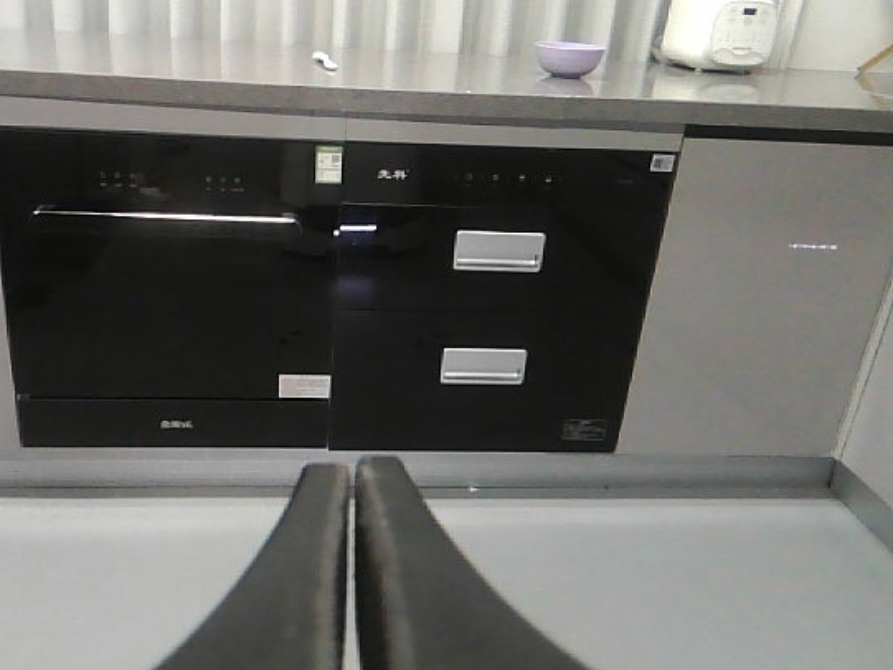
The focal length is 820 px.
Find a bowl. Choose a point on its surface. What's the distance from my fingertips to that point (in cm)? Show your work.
Where the fingertips would meet: pixel (348, 513), depth ≈ 12.0 cm
Bowl: pixel (565, 58), depth ≈ 152.6 cm
Forward = object depth − fingertip depth = 152.6 − 12.0 = 140.6 cm
Right of the fingertips ≈ 40.4 cm
Down from the fingertips ≈ -49.5 cm
Straight-line distance = √(forward² + right² + down²) = √(140.6² + 40.4² + (-49.5)²) = 154.4 cm
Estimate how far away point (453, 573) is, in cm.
8.8
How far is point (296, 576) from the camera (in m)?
0.09
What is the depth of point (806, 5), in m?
1.91
